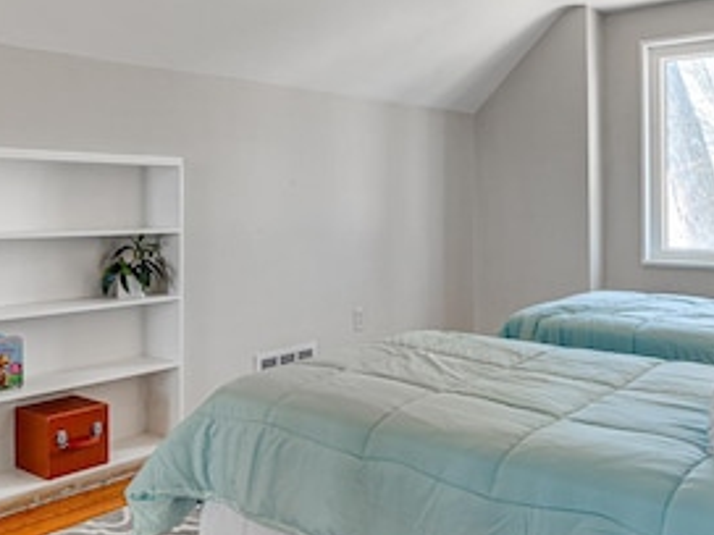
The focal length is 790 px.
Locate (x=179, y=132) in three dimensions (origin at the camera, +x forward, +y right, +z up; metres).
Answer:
(3.67, -0.83, 0.64)

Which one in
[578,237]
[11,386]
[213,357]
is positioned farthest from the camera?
[578,237]

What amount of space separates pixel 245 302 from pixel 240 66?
3.90ft

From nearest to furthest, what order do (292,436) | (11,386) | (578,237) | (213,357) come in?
(292,436) → (11,386) → (213,357) → (578,237)

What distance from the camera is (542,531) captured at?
1.58m

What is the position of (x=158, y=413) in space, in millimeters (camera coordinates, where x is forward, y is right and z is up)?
(3743, -902, -645)

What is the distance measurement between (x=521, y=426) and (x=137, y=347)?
7.90ft

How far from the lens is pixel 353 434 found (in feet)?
6.27

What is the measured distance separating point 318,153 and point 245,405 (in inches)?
95.1

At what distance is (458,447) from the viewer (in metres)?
1.74

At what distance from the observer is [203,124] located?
3765mm

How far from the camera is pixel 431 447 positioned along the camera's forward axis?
1.78 m

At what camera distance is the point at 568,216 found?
470cm

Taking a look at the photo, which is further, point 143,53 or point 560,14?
point 560,14

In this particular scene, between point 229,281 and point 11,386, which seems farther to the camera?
point 229,281

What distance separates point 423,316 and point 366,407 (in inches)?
123

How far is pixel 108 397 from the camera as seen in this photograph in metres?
3.63

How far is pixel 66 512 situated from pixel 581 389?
2.06m

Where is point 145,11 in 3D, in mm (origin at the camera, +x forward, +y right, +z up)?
(3147, -865, 1053)

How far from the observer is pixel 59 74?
10.5ft

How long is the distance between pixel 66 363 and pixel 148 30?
1.47m

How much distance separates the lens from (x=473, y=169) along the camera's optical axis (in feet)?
17.2

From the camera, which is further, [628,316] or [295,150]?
[295,150]
